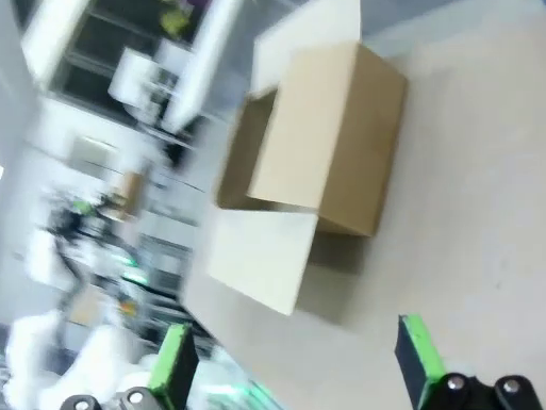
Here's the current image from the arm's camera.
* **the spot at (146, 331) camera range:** 225.1 cm
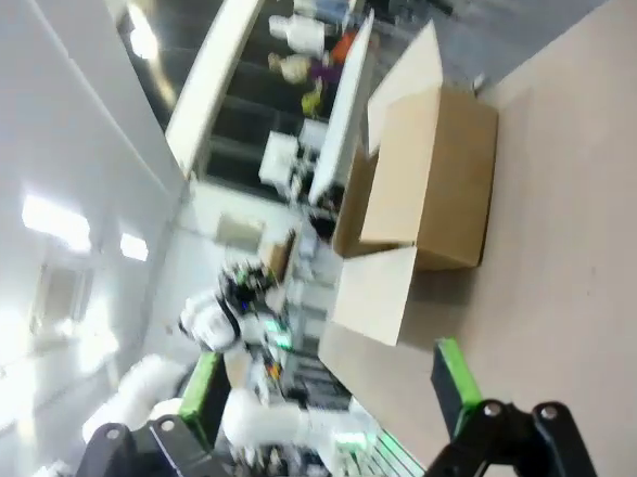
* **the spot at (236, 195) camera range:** 583.1 cm
